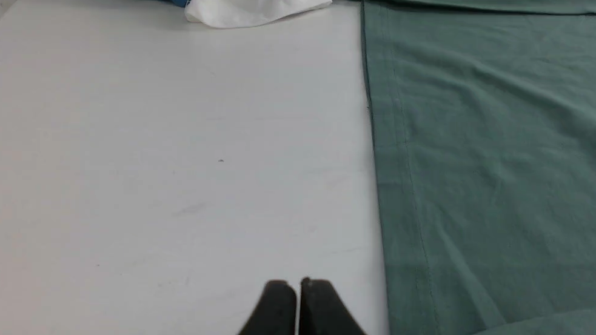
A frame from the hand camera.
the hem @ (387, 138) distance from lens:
37.6 cm.
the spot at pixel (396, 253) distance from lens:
29.5 cm.
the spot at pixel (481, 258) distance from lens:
28.8 cm.
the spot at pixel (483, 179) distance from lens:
33.5 cm.
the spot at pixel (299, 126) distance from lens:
39.6 cm.
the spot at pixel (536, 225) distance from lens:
30.3 cm.
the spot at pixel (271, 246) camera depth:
30.6 cm.
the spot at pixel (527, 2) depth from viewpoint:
53.2 cm.
